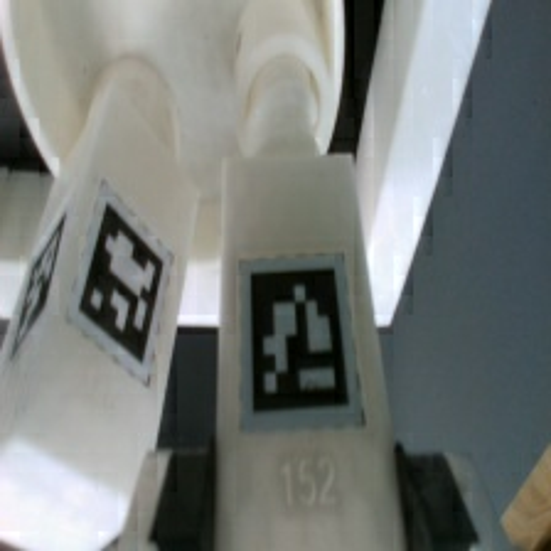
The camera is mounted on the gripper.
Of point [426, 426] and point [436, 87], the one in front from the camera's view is point [436, 87].
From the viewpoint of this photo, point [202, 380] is 24.6 cm away.
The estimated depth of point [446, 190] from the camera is 18.8 cm.
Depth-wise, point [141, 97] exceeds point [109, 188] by 2.3 cm.
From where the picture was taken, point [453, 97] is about 12.9 cm away.
